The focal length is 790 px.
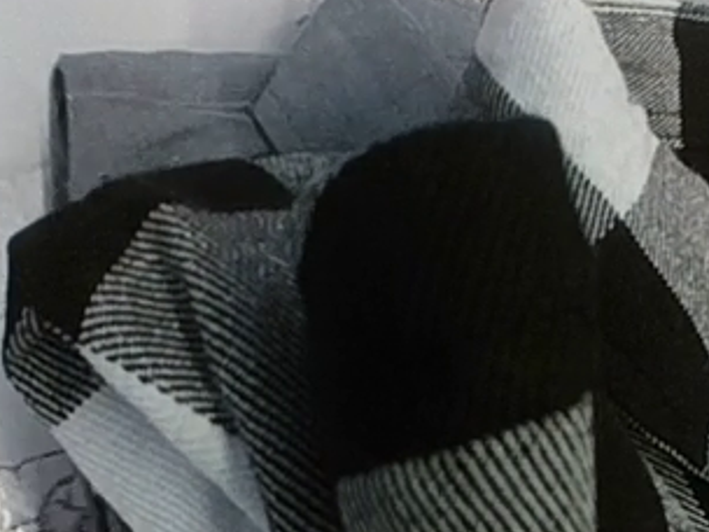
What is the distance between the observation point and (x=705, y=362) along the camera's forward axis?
0.349 ft

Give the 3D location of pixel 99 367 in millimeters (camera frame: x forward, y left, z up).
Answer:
(76, 26, -9)

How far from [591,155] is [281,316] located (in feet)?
0.161

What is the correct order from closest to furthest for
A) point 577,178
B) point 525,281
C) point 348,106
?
point 525,281 < point 577,178 < point 348,106

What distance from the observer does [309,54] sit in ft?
0.635

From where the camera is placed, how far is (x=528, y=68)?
102mm

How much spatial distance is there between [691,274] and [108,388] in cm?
8.0

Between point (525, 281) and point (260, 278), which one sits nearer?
point (525, 281)

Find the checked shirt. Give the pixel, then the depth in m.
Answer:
(675, 353), 0.104 m

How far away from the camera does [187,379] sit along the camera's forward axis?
0.246 feet

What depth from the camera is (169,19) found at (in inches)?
7.98

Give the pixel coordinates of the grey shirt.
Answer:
[150, 108]

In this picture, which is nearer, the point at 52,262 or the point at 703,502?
the point at 52,262

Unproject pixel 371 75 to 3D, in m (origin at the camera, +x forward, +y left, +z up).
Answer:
(0.187, -0.003, 0.046)

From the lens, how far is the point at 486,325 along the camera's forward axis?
0.173 ft

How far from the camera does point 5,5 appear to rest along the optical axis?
0.180 meters

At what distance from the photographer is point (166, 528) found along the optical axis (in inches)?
3.28

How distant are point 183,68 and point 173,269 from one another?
136 mm

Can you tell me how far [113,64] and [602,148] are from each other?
134 mm
